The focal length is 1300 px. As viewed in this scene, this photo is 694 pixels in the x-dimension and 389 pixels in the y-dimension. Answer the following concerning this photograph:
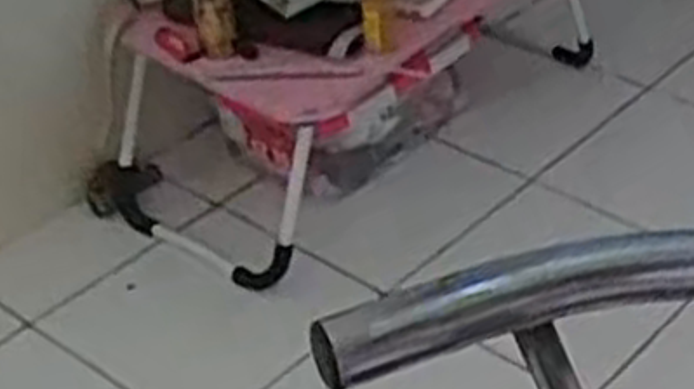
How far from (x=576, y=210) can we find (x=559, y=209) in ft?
0.085

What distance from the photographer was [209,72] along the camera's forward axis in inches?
62.17

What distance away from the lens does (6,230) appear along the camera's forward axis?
1801mm

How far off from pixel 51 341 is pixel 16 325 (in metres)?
0.074

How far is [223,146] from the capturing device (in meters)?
1.954

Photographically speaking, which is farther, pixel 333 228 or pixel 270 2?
pixel 333 228

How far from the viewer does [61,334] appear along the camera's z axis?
1692 mm

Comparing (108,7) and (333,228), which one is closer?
(108,7)

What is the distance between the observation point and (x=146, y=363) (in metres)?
1.650

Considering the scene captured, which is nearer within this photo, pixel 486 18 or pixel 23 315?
pixel 23 315

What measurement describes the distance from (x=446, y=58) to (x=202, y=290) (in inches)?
19.25

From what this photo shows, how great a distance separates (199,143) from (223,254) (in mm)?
188

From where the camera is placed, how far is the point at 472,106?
2.015 metres

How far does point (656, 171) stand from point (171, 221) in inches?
29.42

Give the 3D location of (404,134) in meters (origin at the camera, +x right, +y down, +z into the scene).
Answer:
(0.084, -0.088, 1.897)

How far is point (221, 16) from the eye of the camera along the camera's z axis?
64.68 inches

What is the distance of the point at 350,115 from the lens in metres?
1.767

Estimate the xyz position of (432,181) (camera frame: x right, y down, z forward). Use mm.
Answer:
(131, -20, 1997)

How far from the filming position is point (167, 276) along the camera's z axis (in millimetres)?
1789

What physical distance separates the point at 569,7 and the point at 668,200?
377 mm

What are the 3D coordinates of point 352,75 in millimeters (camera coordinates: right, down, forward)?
(7, -153, 1678)
